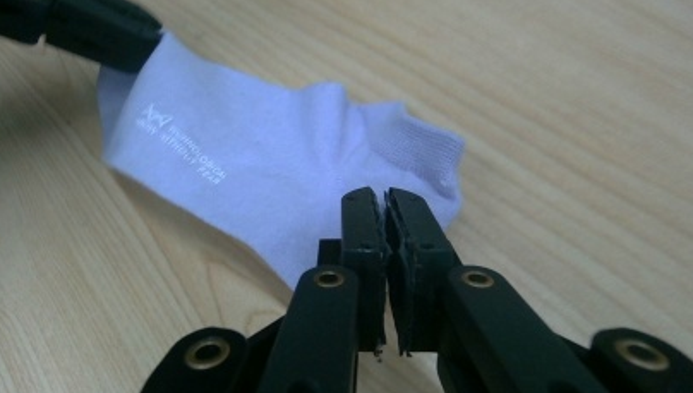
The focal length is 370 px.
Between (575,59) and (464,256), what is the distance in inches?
4.30

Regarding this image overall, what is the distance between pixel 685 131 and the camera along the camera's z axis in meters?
0.141

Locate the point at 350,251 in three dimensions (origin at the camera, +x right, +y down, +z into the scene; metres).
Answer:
(0.001, 0.011, 0.076)

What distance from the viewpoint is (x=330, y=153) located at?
14.0 cm

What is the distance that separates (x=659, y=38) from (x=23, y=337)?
28.5 centimetres

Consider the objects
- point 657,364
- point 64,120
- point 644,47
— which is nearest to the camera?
point 657,364

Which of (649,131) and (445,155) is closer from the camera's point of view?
(445,155)

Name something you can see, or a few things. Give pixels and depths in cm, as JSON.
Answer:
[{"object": "sock", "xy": [268, 170], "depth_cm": 13.7}]

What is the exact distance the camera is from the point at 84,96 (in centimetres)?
19.4

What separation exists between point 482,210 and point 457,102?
2.08 inches

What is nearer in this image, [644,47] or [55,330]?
[55,330]

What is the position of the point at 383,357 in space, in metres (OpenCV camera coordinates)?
(0.012, 0.050, 0.116)

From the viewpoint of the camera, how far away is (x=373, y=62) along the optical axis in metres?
0.179

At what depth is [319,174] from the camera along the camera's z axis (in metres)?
0.136

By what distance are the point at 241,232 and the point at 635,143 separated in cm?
14.9

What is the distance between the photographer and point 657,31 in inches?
6.57

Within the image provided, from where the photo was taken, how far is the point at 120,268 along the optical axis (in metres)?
0.143

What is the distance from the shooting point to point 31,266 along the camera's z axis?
0.148 m
